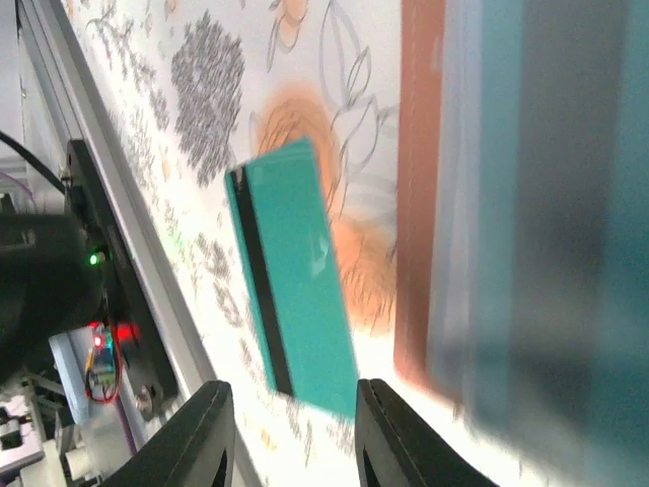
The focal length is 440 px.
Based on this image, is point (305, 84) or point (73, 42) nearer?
point (305, 84)

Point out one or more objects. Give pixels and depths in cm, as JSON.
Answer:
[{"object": "teal card", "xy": [296, 275], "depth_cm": 14.0}]

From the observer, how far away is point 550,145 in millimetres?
66

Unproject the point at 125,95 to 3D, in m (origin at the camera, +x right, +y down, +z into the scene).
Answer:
(-0.109, -0.080, 0.229)

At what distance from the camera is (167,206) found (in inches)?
8.36

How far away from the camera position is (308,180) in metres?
0.126

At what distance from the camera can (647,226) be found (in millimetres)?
59

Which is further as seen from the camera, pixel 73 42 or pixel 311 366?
pixel 73 42

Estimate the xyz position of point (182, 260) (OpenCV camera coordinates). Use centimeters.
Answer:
(-7.1, 0.8, 21.2)

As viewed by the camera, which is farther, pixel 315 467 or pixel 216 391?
pixel 315 467

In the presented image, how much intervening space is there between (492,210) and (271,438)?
0.142 m

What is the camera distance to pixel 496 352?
0.262ft

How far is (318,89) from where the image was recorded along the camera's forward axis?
0.380 ft

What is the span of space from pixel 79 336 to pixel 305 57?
1.497ft

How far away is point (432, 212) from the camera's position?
9.0cm

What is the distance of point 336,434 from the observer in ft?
0.462

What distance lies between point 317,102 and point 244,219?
57 millimetres

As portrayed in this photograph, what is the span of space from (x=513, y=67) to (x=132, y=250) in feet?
0.781
